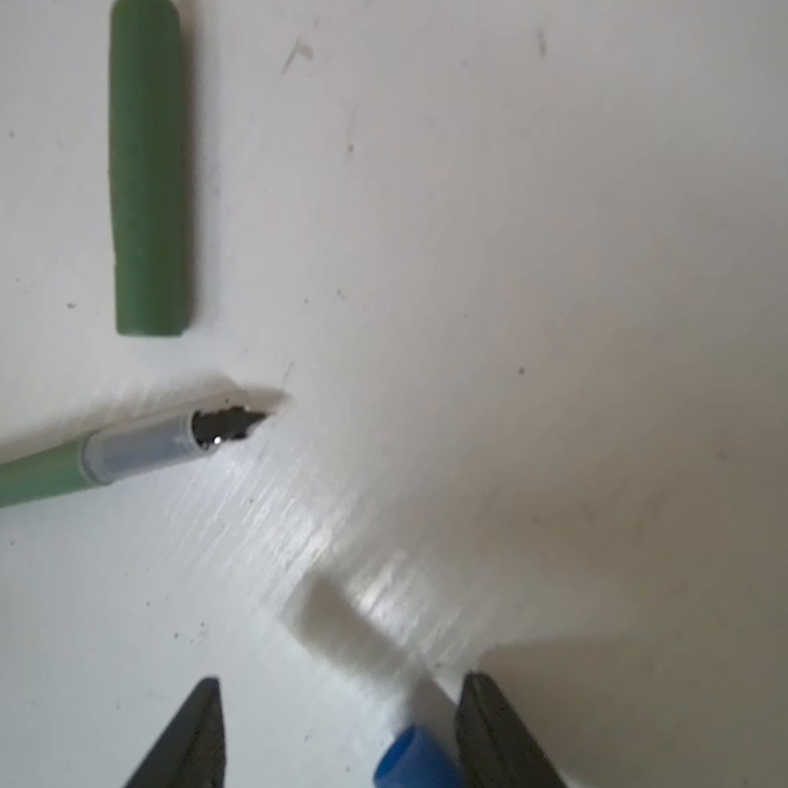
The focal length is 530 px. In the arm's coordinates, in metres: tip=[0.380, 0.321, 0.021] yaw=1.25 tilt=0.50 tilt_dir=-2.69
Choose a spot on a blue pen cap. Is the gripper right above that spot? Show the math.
Blue pen cap: at (415, 779)
Where the gripper would land: (359, 668)
Gap right in the picture ≈ 0.013 m
Gap up in the picture ≈ -0.014 m
Picture right, in the arm's axes = (cos(yaw), sin(yaw)) = (cos(1.25), sin(1.25)) = (0.315, 0.949)
Picture up, in the arm's axes = (-sin(yaw), cos(yaw)) = (-0.949, 0.315)
Move = gap right * picture right + gap up * picture up = 0.013 * (0.315, 0.949) + (-0.014) * (-0.949, 0.315) = (0.017, 0.008) m
New position = tip + move = (0.380, 0.321) + (0.017, 0.008) = (0.397, 0.329) m
Length of the move = sqrt(0.017^2 + 0.008^2) = 0.019 m
Lined up (within 0.02 m)? 0.019 < 0.02, so yes
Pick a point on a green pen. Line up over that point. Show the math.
Green pen: at (165, 439)
Where the gripper would land: (359, 668)
Gap right in the picture ≈ -0.038 m
Gap up in the picture ≈ 0.043 m
Picture right, in the arm's axes = (cos(yaw), sin(yaw)) = (cos(1.25), sin(1.25)) = (0.315, 0.949)
Picture up, in the arm's axes = (-sin(yaw), cos(yaw)) = (-0.949, 0.315)
Move = gap right * picture right + gap up * picture up = -0.038 * (0.315, 0.949) + 0.043 * (-0.949, 0.315) = (-0.053, -0.023) m
New position = tip + move = (0.380, 0.321) + (-0.053, -0.023) = (0.327, 0.298) m
Length of the move = sqrt((-0.053)^2 + (-0.023)^2) = 0.058 m
Already lined up (within 0.02 m)? 0.058 >= 0.02, so no
